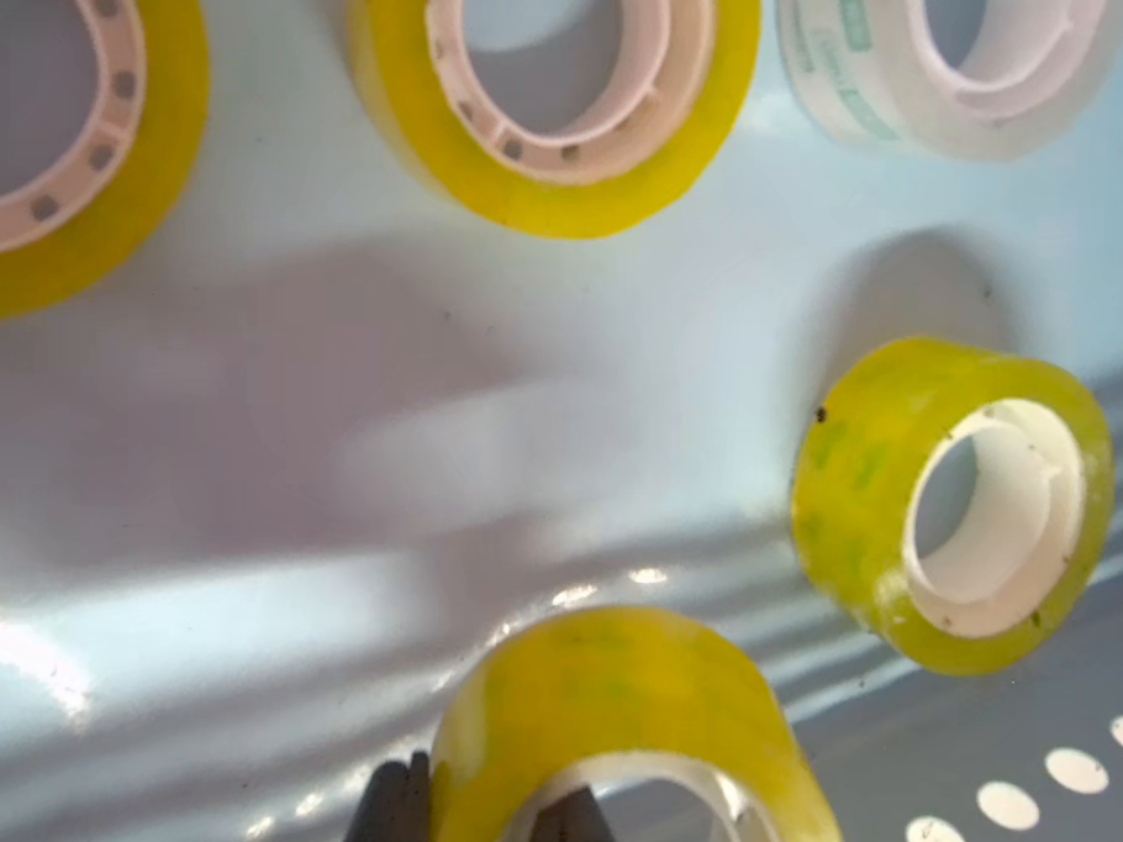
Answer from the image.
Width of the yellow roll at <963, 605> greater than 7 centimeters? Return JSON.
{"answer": false}
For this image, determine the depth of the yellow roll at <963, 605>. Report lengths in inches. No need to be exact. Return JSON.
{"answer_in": 5}
